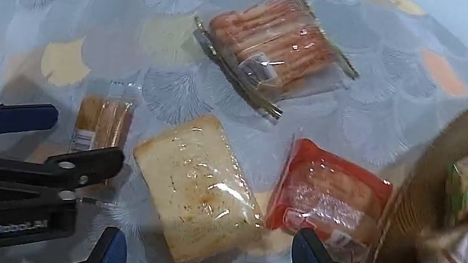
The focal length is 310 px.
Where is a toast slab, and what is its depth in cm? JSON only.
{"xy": [193, 188], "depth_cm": 15.1}
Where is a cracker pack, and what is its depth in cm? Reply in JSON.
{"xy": [102, 124], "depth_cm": 19.2}
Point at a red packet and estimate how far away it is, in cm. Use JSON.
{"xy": [325, 194], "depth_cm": 15.8}
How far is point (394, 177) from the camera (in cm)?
18.1
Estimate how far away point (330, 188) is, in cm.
15.9
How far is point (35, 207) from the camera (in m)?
0.107
